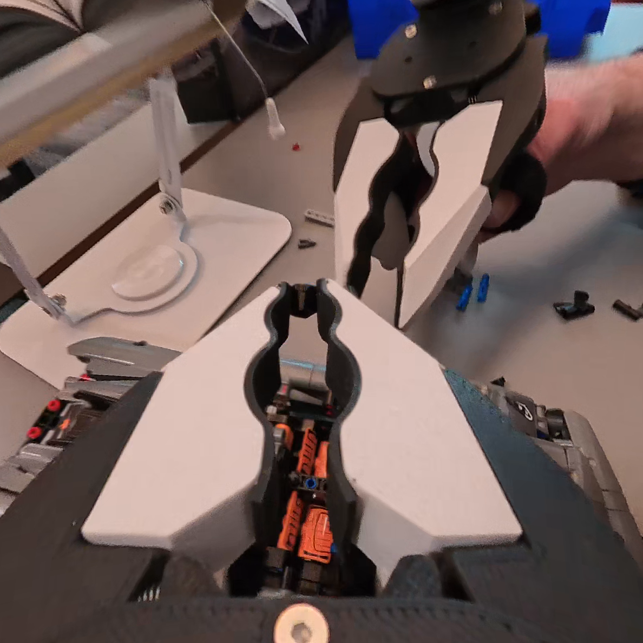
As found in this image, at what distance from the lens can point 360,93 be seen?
23.1 cm

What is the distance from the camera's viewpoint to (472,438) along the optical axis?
3.12 inches

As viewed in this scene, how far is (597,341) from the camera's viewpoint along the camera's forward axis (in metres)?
0.280

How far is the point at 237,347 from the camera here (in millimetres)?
101

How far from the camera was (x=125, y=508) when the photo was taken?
0.065m

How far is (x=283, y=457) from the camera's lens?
20.2 cm

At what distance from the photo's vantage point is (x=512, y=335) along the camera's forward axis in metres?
0.291

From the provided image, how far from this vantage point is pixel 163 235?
0.398 m

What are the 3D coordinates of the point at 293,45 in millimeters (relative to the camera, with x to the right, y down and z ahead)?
(-41, -357, 572)

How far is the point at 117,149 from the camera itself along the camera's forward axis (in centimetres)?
53.1

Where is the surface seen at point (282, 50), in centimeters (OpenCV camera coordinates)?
(-5.4, -34.2, 55.9)
